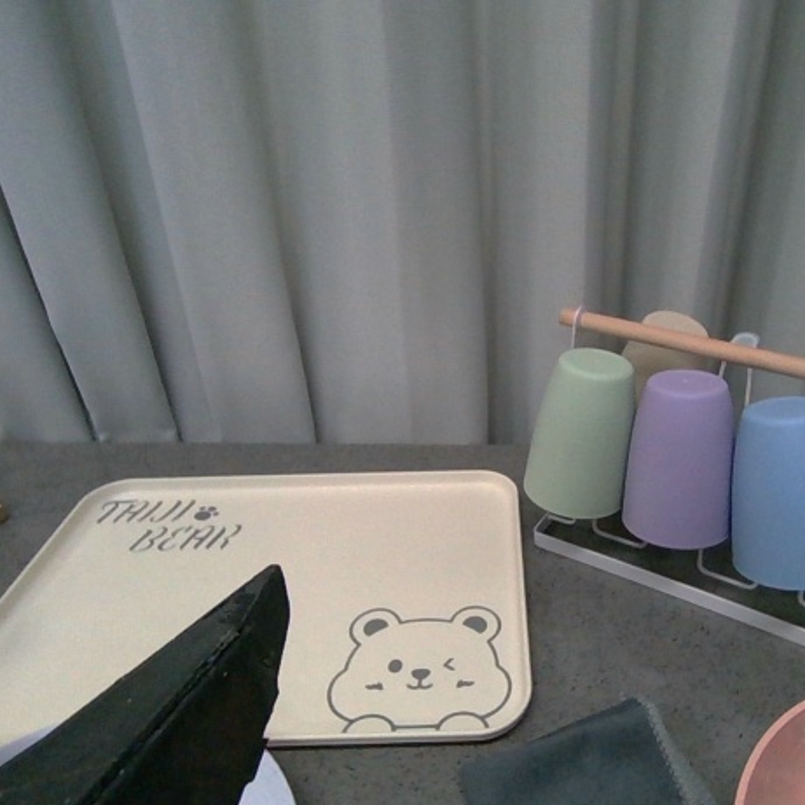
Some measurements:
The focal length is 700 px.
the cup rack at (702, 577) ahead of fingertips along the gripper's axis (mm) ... 311
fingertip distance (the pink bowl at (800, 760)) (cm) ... 28
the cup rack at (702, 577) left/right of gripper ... right
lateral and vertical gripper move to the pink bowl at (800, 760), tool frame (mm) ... 127 right, then 219 down
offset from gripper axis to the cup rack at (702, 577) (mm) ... 137 right, then 281 down
